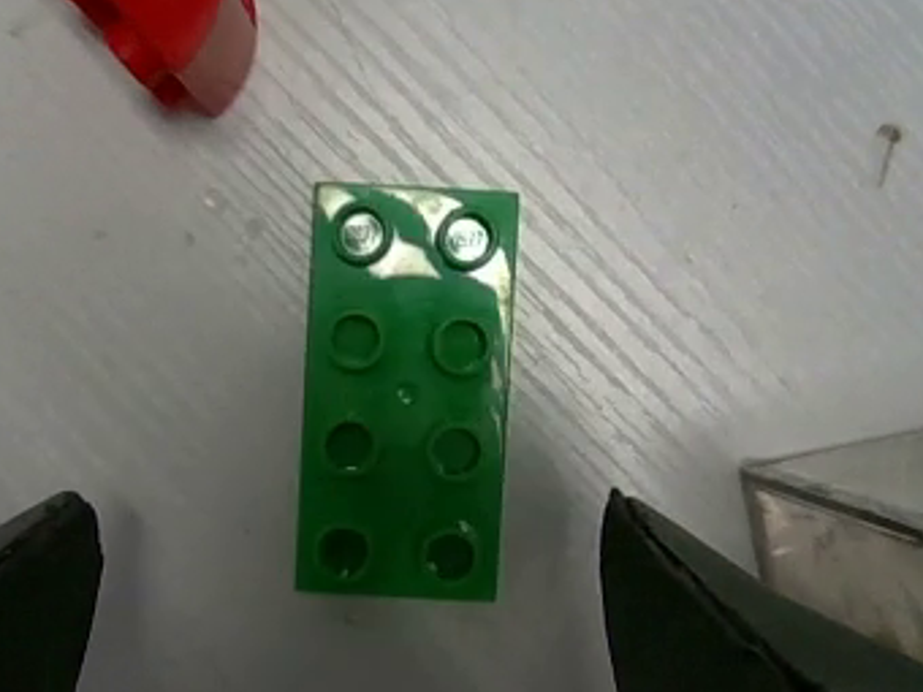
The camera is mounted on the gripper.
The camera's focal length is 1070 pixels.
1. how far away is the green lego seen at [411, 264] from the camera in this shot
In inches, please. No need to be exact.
6in
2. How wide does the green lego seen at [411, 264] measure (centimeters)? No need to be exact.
3cm
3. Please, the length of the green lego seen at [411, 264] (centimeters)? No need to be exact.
6cm
